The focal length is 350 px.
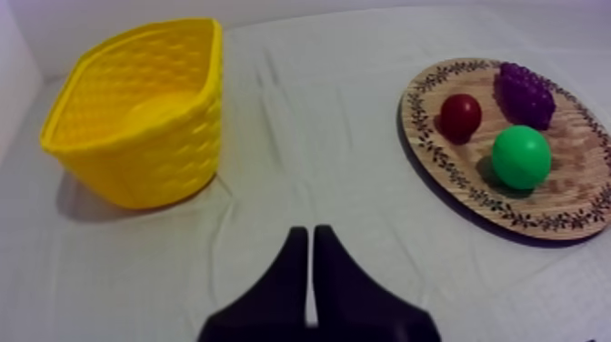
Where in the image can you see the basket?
(136, 118)

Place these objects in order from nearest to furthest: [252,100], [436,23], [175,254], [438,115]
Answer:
[175,254], [438,115], [252,100], [436,23]

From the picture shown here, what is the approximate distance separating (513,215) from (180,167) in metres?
0.33

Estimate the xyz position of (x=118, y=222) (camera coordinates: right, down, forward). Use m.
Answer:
(-0.206, 0.054, 0.348)

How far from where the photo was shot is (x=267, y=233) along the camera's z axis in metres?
0.33

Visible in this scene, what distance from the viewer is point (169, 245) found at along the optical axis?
326 mm

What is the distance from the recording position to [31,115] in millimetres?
515

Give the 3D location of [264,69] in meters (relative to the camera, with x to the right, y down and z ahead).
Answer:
(-0.062, -0.157, 0.513)

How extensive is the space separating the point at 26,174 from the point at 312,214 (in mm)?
437

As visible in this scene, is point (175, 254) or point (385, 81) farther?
point (385, 81)

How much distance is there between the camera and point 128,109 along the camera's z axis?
439 mm

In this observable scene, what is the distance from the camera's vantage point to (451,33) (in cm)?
56.1

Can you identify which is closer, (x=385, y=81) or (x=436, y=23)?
(x=385, y=81)

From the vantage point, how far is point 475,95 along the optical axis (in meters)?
0.43

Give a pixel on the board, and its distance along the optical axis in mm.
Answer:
(428, 136), 379 mm

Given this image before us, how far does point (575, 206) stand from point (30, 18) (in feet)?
2.97

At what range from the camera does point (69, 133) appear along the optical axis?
0.31 meters

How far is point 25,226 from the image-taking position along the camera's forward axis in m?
0.35

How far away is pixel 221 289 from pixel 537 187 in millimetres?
340
